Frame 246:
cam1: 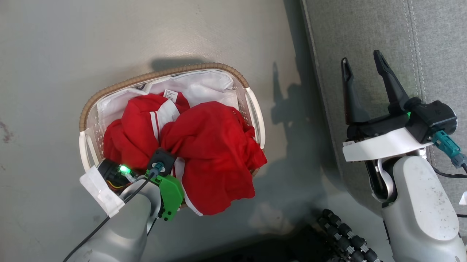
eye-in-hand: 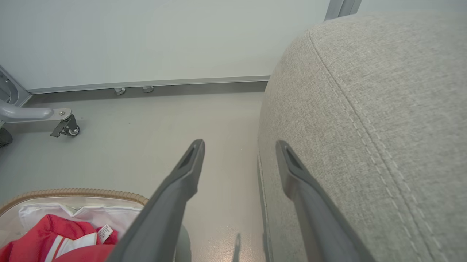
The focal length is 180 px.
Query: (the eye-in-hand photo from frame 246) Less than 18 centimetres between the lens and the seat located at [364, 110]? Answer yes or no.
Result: yes
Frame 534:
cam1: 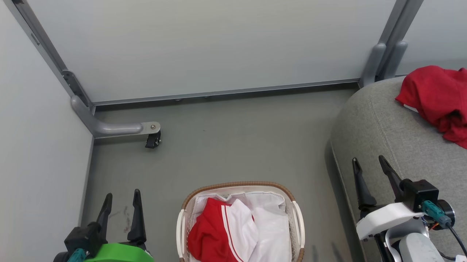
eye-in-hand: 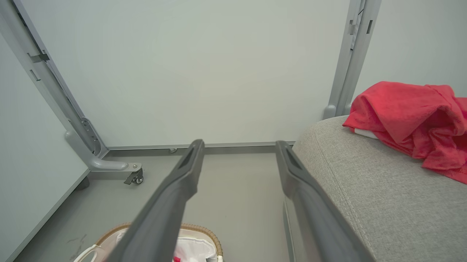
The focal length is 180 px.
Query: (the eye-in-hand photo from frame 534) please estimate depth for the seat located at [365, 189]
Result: I'd say 23.2 centimetres.
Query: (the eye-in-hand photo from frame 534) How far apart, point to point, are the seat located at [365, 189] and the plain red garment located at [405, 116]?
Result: They're about 10.5 centimetres apart.
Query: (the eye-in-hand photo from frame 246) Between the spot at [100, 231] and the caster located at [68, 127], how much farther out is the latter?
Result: The caster located at [68, 127] is farther by 20.4 centimetres.
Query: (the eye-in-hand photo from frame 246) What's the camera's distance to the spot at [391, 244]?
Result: The camera is 8.4 centimetres from the spot at [391, 244].
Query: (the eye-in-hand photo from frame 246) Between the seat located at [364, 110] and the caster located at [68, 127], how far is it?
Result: 69.5 centimetres
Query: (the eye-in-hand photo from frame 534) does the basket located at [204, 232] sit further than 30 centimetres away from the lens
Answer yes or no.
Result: yes
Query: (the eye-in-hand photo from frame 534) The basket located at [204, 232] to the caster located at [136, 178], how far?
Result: Estimated: 43.5 centimetres.
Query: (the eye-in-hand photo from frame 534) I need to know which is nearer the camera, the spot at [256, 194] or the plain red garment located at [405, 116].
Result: Should be the plain red garment located at [405, 116].
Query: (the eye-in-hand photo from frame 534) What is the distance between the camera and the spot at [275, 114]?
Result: Estimated at 67.3 centimetres.
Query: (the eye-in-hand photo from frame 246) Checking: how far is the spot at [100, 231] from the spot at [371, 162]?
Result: Best guess: 40.8 centimetres.
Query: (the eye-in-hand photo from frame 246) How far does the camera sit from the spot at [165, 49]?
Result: I'd say 49.5 centimetres.
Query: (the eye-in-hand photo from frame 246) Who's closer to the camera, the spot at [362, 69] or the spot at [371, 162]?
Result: Should be the spot at [371, 162].
